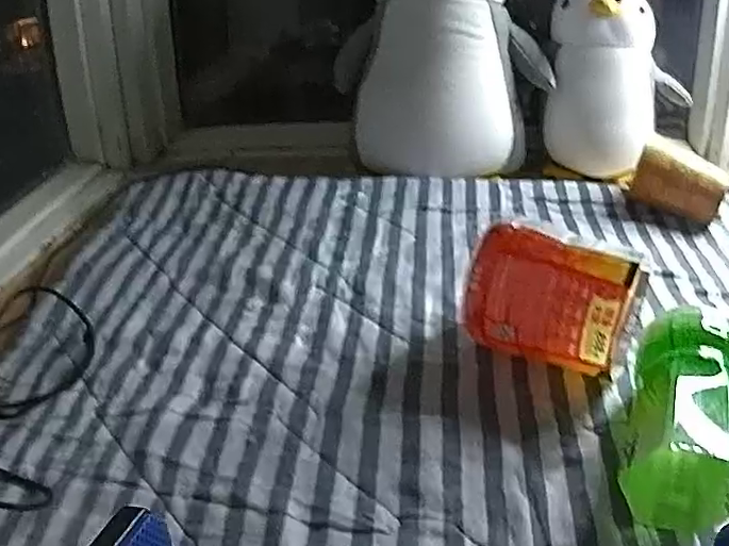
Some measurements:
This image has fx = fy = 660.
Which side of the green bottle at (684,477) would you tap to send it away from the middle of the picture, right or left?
Left.
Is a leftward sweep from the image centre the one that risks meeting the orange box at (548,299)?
No.
